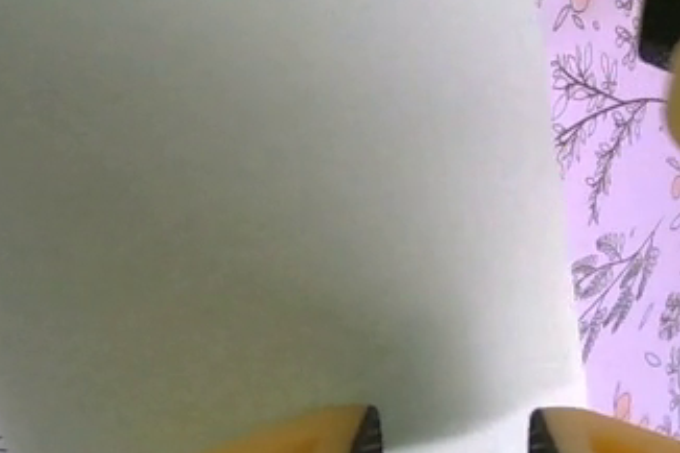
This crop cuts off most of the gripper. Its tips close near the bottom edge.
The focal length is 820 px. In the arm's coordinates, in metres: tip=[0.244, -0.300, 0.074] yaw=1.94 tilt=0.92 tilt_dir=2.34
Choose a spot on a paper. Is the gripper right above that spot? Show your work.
Paper: pixel (184, 19)
Going straight down, the gripper lands at: (350, 400)
Gap right in the image ≈ -0.015 m
Gap up in the image ≈ 0.049 m
Image right, in the arm's axes = (cos(yaw), sin(yaw)) = (cos(1.94), sin(1.94)) = (-0.361, 0.933)
Image up, in the arm's axes = (-sin(yaw), cos(yaw)) = (-0.933, -0.361)
Move = gap right × image right + gap up × image up = -0.015 × (-0.361, 0.933) + 0.049 × (-0.933, -0.361) = (-0.040, -0.032) m
Goal = tip + move = (0.244, -0.300) + (-0.040, -0.032) = (0.204, -0.332) m
Length of the move = √((-0.040)² + (-0.032)²) = 0.051 m
Lined up (within 0.02 m)? 0.051 ≥ 0.02, so no
